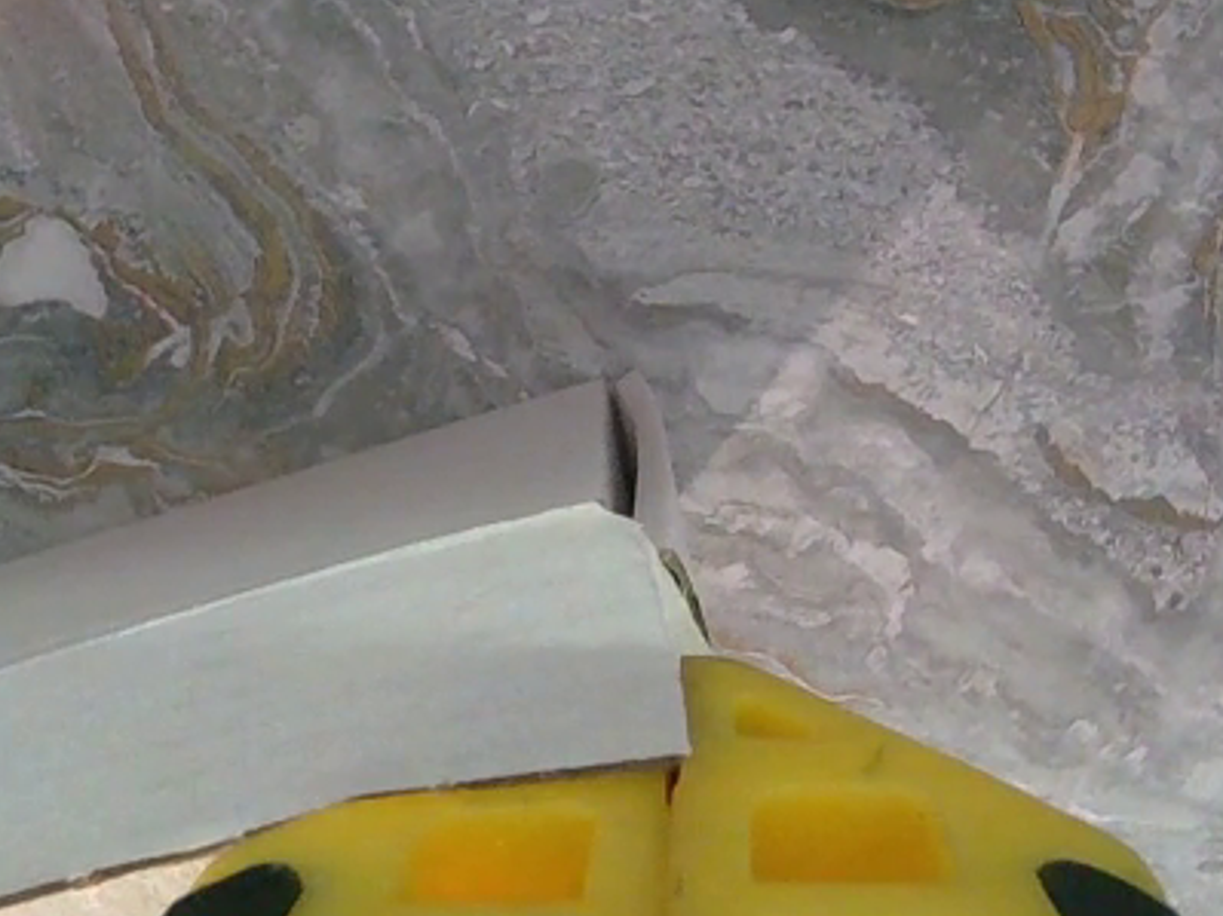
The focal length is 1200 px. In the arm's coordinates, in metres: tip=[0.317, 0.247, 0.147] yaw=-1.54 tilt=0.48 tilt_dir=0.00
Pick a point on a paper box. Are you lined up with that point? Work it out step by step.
Paper box: at (163, 724)
Where the gripper would land: (654, 500)
Error right in the picture: about -0.033 m
Error up in the picture: about 0.007 m (measured in the arm's xy plane; from this camera angle, the point appears below the landing spot)
Picture right, in the arm's axes = (cos(yaw), sin(yaw)) = (cos(-1.54), sin(-1.54)) = (0.031, -1.000)
Picture up, in the arm's axes = (-sin(yaw), cos(yaw)) = (1.000, 0.031)
Move = error right * picture right + error up * picture up = -0.033 * (0.031, -1.000) + 0.007 * (1.000, 0.031) = (0.006, 0.033) m
New position = tip + move = (0.317, 0.247) + (0.006, 0.033) = (0.323, 0.280) m
Distance to move = sqrt(0.006^2 + 0.033^2) = 0.034 m
Lined up (within 0.02 m)? 0.034 >= 0.02, so no
